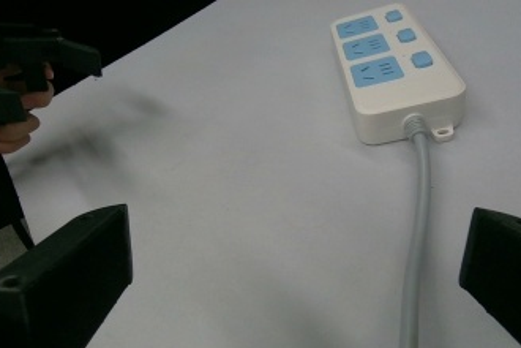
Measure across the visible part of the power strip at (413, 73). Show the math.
Actual span ~ 7.0 cm
Edge pixels: (349, 90), (450, 64)
Apparent span = sqrt((450 - 349)**2 + (90 - 64)**2) = 104 px
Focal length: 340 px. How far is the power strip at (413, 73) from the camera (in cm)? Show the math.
Distance from the camera = focal length * actual span / apparent span = 340 * 7.0 / 104 = 22.9 cm
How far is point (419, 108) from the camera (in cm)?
22.0
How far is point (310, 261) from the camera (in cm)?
19.8
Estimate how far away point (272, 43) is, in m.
0.41
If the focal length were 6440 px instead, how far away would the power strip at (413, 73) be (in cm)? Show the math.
Distance from the camera = focal length * actual span / apparent span = 6440 * 7.0 / 104 = 433.5 cm
